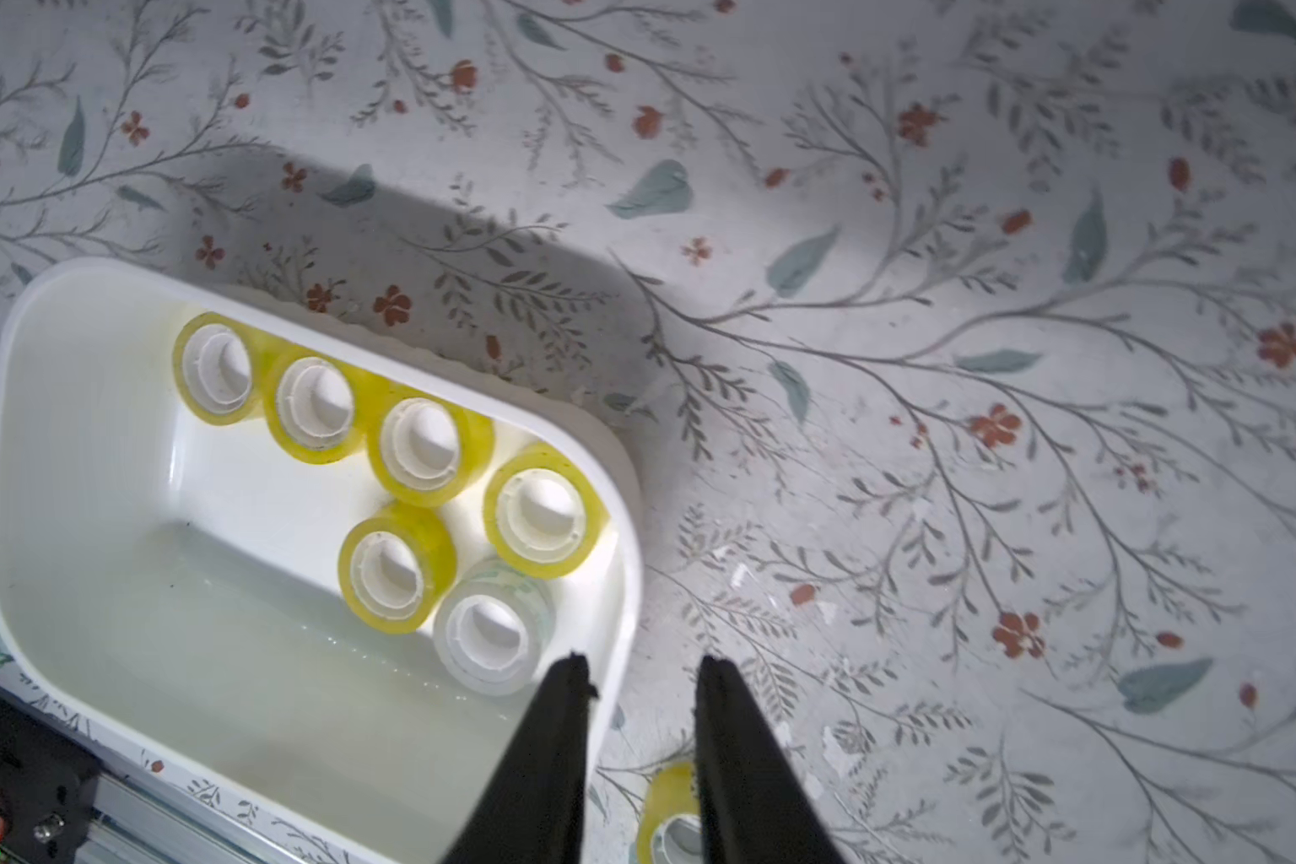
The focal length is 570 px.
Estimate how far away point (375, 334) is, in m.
0.245
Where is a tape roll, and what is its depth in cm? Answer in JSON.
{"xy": [495, 616], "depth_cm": 25.1}
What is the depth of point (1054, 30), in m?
0.192
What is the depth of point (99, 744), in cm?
31.0
